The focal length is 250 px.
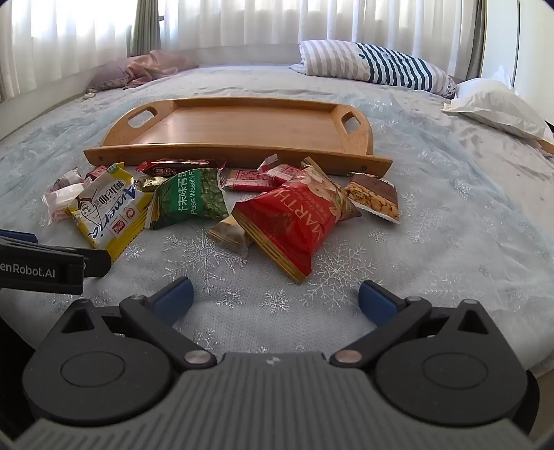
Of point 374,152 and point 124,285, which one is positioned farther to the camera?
point 374,152

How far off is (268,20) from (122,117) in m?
1.524

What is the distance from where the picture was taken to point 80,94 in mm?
989

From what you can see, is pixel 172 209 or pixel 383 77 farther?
pixel 383 77

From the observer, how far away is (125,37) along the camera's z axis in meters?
1.133

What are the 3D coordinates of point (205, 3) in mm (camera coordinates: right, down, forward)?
(-460, -1464, 1239)

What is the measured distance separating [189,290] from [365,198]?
0.492 ft

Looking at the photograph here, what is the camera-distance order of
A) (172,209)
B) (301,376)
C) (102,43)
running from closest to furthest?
(301,376) < (172,209) < (102,43)

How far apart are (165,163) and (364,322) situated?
227mm

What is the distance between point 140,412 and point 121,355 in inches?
0.76

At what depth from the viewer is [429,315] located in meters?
0.075

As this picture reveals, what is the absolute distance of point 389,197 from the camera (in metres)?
0.211

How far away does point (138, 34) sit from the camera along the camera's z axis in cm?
119.0

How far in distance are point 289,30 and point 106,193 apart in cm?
168.9

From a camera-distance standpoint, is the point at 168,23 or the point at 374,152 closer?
the point at 374,152

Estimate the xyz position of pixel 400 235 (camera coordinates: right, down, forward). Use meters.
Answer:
(0.099, 0.012, 0.186)

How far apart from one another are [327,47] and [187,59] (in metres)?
0.910

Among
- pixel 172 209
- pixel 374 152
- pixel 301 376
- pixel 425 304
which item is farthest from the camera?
pixel 374 152

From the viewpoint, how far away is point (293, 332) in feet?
0.411

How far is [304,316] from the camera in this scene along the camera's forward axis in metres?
0.134

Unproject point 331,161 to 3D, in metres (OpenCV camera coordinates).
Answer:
(0.058, -0.059, 0.255)

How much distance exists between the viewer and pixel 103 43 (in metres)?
0.963

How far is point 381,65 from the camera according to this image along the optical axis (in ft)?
3.475
